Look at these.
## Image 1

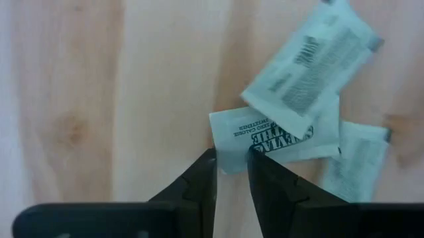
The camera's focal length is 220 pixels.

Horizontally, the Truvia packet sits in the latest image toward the right.
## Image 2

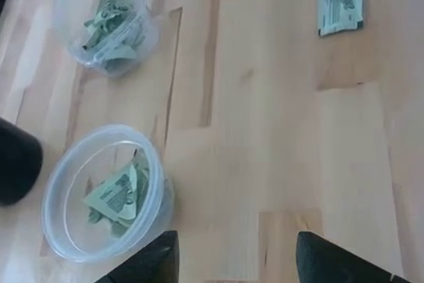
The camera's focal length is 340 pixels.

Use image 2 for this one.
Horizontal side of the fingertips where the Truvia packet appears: right
